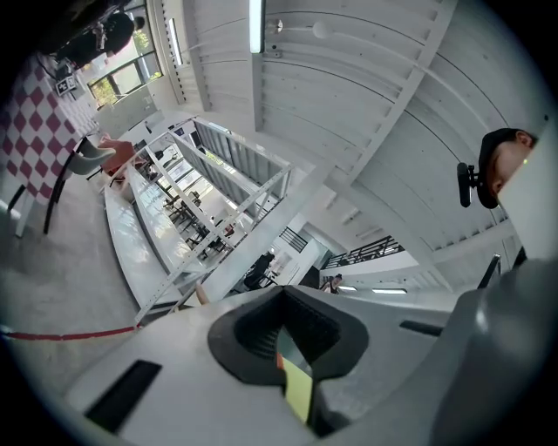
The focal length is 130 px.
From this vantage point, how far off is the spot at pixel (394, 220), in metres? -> 1.804 metres.
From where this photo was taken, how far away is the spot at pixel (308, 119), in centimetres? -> 176.1 centimetres.
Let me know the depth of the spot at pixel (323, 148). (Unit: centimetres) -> 199.6 centimetres.
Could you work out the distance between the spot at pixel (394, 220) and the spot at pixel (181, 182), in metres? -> 8.455 metres.
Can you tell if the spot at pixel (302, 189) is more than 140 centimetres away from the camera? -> Yes.
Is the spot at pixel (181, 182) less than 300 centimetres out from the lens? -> No.
